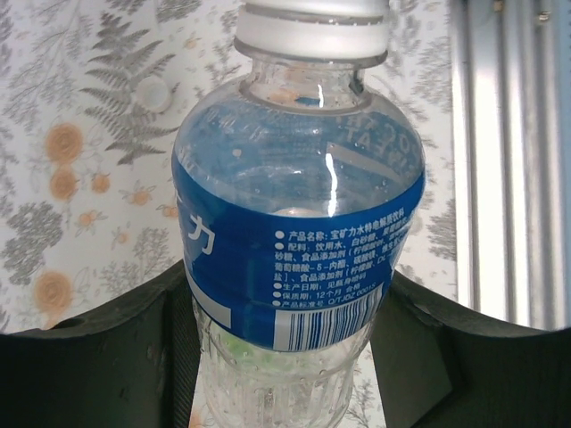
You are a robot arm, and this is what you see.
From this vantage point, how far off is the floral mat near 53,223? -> Approximately 0.341 meters.
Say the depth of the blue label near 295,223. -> Approximately 0.065 meters.
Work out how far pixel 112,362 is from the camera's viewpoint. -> Approximately 0.069 meters.
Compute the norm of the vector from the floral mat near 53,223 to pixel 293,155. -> Approximately 0.353 meters.
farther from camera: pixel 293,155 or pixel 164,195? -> Pixel 164,195.
